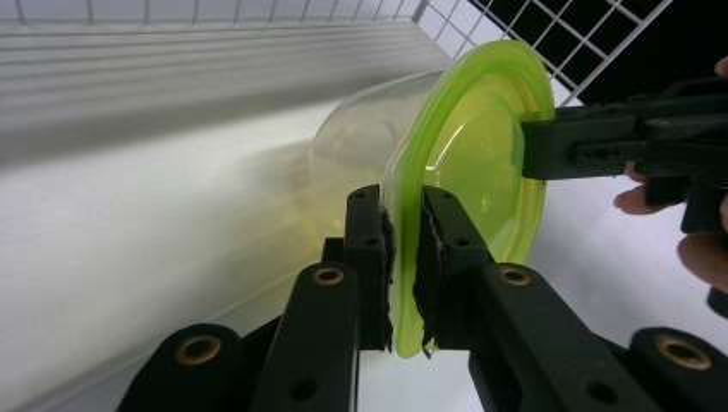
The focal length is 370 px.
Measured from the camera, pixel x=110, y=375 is 0.108 metres away.
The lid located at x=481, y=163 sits 0.148 metres from the camera.
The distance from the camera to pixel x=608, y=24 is 0.255 metres.
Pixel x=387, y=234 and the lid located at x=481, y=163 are 0.074 metres apart.
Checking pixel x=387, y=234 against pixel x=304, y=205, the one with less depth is pixel x=387, y=234.
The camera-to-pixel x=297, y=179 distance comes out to 0.176 metres.
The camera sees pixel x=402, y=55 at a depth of 0.291 metres.
